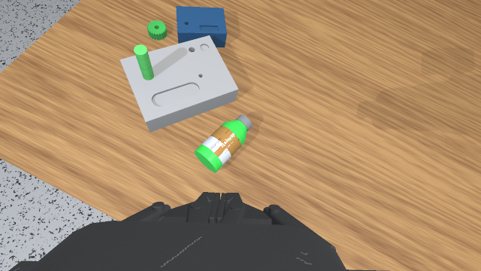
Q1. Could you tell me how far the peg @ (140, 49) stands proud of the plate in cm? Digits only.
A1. 6.6

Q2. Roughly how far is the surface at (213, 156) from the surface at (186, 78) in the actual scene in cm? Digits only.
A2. 15.0

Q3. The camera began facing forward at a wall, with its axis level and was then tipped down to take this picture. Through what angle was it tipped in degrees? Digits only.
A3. 67

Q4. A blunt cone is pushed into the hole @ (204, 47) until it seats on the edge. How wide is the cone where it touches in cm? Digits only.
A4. 1.6

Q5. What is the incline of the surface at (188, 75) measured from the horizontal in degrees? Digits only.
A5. 0

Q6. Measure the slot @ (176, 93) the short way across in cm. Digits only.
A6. 2.6

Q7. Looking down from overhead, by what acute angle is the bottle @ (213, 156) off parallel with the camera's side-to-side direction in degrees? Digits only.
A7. 49

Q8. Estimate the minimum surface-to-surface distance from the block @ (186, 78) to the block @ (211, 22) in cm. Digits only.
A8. 0.9

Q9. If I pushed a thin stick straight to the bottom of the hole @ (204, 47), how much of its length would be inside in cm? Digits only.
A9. 0.4

